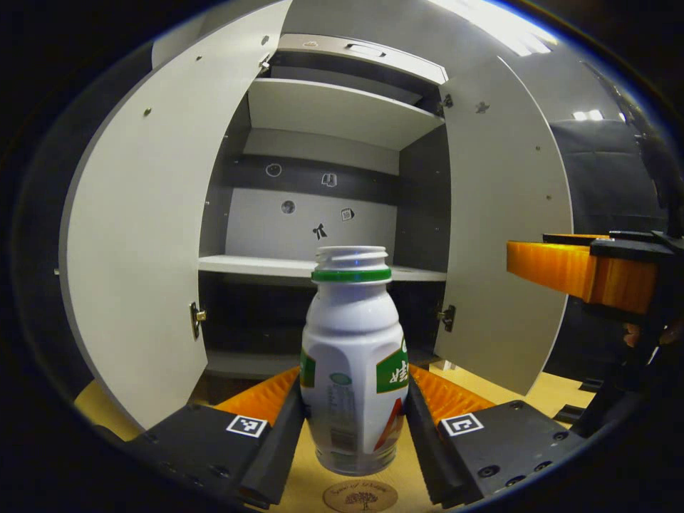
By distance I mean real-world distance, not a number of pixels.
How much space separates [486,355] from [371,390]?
0.35 metres

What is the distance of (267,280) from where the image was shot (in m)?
0.58

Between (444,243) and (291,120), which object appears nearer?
(444,243)

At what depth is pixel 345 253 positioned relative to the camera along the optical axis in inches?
3.81

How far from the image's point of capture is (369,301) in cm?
9.5

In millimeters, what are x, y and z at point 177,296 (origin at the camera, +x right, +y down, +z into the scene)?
(-210, 55, 230)

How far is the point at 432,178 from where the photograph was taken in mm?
526

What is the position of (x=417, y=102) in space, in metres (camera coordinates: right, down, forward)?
(0.244, -0.590, 0.572)

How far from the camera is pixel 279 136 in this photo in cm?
59.8

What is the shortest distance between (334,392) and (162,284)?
223 mm

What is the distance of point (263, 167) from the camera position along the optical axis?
23.26 inches

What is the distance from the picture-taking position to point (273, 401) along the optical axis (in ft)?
0.29

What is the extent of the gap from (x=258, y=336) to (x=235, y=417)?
46.9 cm

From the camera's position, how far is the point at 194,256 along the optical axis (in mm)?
295

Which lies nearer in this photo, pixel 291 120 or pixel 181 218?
pixel 181 218

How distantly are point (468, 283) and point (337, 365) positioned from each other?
381mm

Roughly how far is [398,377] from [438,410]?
2.8 cm

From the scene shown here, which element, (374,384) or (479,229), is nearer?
(374,384)

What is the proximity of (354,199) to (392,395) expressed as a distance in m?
0.64

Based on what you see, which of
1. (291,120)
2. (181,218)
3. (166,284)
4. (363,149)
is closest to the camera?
(166,284)

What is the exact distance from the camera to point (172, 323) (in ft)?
0.68

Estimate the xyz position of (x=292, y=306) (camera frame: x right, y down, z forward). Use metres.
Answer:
(-0.138, 0.157, 0.606)

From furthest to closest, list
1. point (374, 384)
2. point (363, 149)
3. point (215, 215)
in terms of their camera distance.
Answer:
point (363, 149) → point (215, 215) → point (374, 384)
